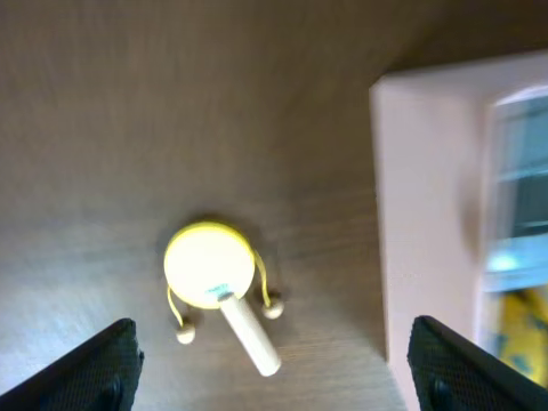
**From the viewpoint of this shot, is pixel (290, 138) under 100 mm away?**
no

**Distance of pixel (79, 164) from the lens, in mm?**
196

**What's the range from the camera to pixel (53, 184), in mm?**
199

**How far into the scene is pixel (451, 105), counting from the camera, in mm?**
112

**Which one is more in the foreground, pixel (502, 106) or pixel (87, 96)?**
pixel (502, 106)

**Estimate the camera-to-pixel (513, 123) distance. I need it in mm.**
130

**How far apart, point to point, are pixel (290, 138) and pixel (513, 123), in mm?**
100

